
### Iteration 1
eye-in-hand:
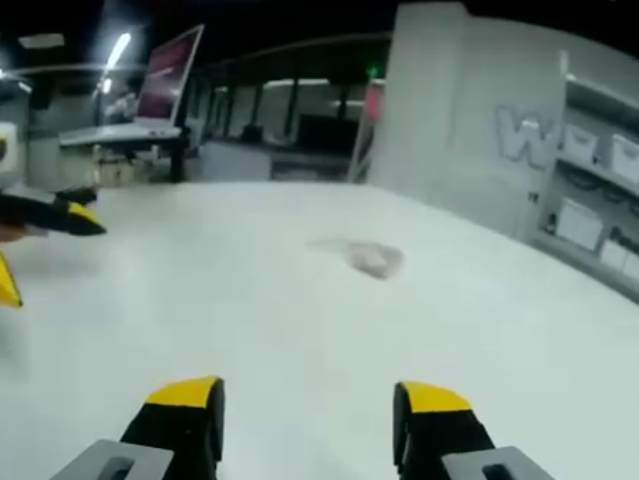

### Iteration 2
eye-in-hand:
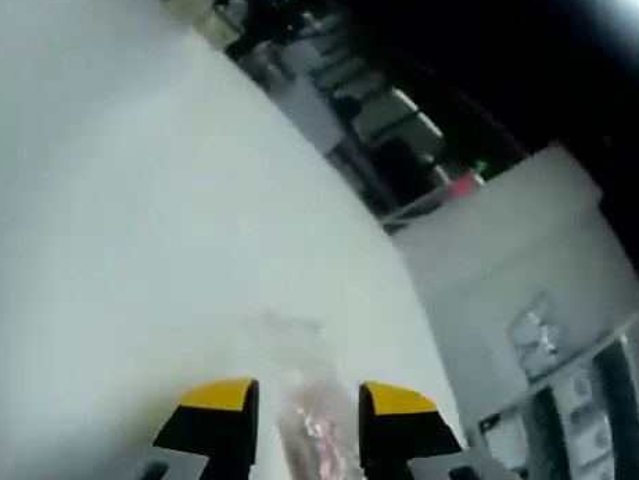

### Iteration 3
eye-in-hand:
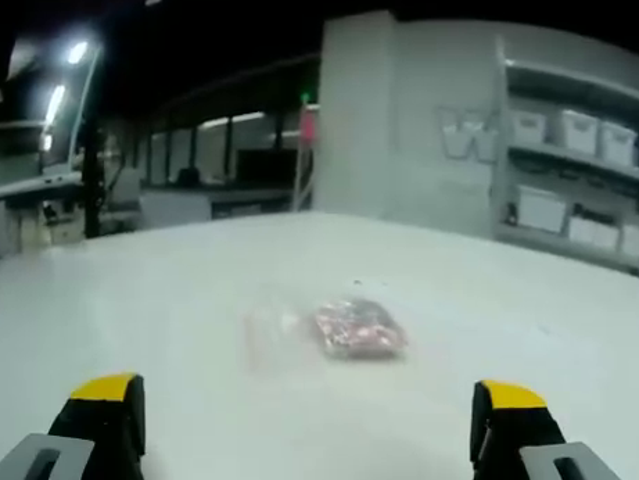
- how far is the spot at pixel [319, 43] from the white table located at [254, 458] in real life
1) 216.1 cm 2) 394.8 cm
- 2
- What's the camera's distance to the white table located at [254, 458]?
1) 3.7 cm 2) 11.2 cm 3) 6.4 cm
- 2
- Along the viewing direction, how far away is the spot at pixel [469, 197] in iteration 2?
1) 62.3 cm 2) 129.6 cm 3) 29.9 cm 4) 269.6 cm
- 4
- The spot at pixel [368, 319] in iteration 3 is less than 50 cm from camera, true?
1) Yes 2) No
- 1
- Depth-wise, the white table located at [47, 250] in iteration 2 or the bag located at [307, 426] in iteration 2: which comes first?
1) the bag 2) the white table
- 2
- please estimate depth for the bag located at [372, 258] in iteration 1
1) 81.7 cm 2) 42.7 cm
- 2
